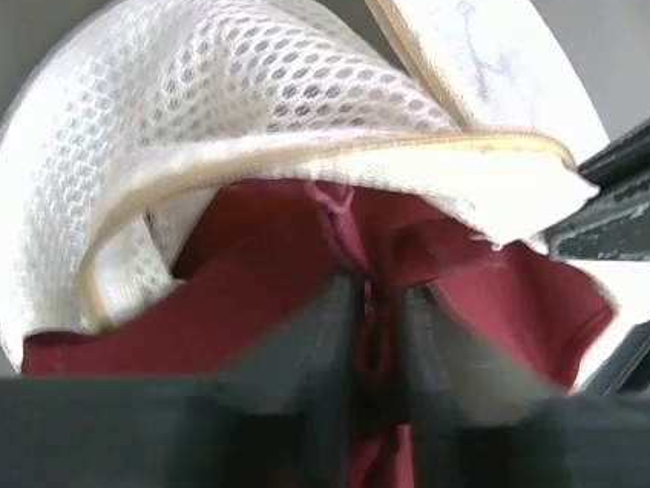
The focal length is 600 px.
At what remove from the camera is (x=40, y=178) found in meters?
0.18

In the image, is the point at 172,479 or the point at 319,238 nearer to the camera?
the point at 172,479

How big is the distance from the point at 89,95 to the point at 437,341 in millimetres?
124

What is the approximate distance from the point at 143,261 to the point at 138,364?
0.078 ft

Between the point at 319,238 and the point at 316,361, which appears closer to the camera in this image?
the point at 316,361

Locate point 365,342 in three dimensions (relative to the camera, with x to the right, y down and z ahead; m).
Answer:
(0.008, 0.019, 0.117)

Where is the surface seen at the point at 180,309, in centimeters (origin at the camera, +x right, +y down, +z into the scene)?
(-3.4, 1.5, 14.6)

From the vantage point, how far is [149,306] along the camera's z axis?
0.492 ft

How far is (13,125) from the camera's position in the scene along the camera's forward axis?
0.18 meters

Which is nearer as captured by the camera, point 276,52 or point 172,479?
point 172,479

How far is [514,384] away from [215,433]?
48 mm

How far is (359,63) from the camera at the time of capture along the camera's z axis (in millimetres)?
129

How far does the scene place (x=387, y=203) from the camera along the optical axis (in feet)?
0.42

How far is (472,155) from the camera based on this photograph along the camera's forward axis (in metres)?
0.11

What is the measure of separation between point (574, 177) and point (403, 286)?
43mm

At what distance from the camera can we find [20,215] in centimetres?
18.0

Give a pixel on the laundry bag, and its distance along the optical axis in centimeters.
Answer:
[229, 91], 13.6 centimeters

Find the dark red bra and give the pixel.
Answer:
(503, 290)

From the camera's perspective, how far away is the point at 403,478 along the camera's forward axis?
0.11 meters
